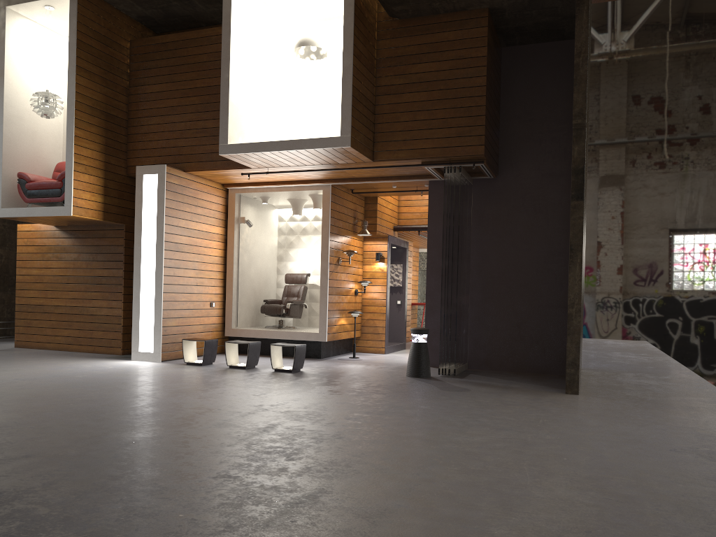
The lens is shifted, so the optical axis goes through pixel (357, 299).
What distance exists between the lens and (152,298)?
9.71m

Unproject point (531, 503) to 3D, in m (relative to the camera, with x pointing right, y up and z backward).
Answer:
(0.95, -1.12, -3.39)

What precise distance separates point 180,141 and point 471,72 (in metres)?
4.79

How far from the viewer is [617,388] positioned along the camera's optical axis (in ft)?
26.5

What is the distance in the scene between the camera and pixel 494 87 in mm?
9125

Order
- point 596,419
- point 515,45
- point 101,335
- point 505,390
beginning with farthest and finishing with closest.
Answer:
point 101,335, point 515,45, point 505,390, point 596,419

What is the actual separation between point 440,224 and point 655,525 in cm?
734

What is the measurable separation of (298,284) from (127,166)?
377 centimetres

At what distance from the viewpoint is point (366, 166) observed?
9264 mm

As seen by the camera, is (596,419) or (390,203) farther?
(390,203)

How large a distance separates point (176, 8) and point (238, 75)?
230 cm

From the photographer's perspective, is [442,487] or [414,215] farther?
[414,215]

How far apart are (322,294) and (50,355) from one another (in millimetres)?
4594

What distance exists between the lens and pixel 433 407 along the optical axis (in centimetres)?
631

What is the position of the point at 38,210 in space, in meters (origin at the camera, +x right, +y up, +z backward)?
(-4.99, 1.38, -9.65)

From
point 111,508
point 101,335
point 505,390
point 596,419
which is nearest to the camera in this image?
point 111,508

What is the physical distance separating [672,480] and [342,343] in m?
8.19

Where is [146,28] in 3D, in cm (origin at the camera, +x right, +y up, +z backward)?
(-372, 477, -1089)

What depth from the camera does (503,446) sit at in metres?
4.70

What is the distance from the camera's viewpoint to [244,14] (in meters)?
9.05

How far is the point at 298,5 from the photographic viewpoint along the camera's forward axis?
381 inches

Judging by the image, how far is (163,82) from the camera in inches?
404

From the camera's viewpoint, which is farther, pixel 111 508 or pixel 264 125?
pixel 264 125
